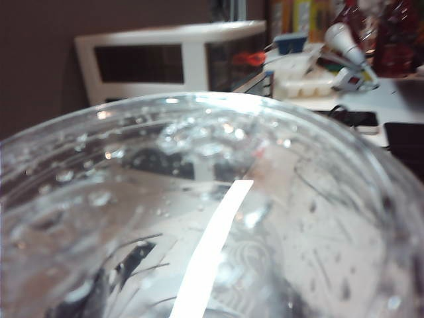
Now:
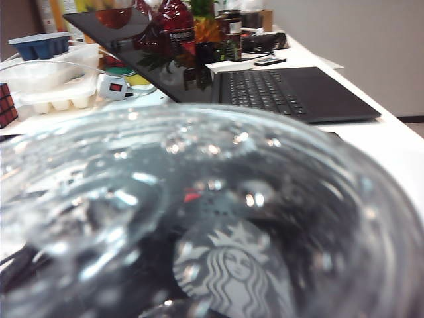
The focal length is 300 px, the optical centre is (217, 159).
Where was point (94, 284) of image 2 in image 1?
out of view
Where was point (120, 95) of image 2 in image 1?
[354, 87]
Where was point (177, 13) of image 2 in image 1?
[404, 17]
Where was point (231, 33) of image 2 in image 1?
out of view
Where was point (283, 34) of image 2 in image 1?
out of view
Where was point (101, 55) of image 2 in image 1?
[320, 54]
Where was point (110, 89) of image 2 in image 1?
[349, 81]
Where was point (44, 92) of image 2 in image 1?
[296, 80]
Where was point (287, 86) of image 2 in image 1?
out of view
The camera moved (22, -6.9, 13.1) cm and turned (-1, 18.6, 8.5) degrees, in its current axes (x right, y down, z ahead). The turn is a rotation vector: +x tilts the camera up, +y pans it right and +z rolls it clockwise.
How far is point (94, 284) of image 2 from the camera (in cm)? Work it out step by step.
Same point in image 1: out of view, so can't triangulate
Depth ≈ 18.8 cm
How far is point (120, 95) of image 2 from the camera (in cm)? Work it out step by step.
Same point in image 1: (354, 87)
Lens distortion: small
Corrected for the turn = (354, 87) rotated by (1, -18.6, -8.5) degrees = (238, 76)
Disparity in x = 238 − 120 = 118 px
Pixels from centre = 238 − 217 = 21 px
Depth = (focal length × move right − pixels from centre × move ahead) ÷ disparity = (300 × 22 − 21 × 13.1) ÷ 118 = (6600 − 275.1) ÷ 118 = 6324.9 ÷ 118 = 53.6 cm
